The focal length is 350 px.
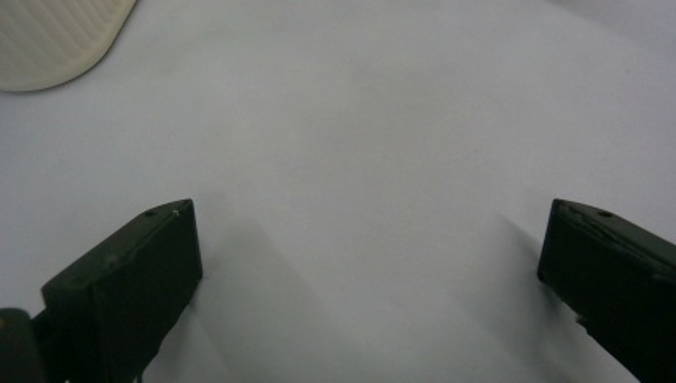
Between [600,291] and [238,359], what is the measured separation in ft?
0.270

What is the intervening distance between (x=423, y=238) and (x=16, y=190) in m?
0.126

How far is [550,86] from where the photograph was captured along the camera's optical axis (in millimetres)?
124

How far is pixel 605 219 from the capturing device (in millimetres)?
70

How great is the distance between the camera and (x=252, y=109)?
0.121 metres

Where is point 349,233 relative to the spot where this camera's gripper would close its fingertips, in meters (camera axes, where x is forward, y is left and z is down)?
(-0.011, 0.005, 0.006)

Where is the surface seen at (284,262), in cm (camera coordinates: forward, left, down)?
(9.8, 1.5, 2.0)

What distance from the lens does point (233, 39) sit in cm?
13.6

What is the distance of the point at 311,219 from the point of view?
0.338 feet

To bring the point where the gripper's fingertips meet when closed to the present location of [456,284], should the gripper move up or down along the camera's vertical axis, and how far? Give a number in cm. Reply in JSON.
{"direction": "down", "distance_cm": 1.9}

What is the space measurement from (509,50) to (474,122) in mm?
39

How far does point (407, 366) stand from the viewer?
86 millimetres

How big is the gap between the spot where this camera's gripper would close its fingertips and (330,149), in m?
0.023

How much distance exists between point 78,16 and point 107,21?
0.034 feet

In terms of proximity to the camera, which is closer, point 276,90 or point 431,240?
point 431,240

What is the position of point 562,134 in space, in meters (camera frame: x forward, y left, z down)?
(0.115, -0.075, -0.019)

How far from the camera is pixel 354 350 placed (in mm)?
88

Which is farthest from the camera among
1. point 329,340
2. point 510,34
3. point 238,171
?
point 510,34

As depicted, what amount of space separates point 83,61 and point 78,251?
81 mm

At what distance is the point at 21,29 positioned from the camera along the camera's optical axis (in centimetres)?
11.5

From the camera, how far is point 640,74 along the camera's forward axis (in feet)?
0.414

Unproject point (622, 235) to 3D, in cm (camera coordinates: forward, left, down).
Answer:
(6.4, -5.3, 0.8)

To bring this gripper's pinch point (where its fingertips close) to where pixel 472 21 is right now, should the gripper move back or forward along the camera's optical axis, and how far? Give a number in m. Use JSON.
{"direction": "forward", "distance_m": 0.027}

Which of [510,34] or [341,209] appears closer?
[341,209]

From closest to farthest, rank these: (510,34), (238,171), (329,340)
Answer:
(329,340) < (238,171) < (510,34)

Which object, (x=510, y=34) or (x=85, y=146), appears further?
(x=510, y=34)

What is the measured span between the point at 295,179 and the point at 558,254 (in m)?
0.072
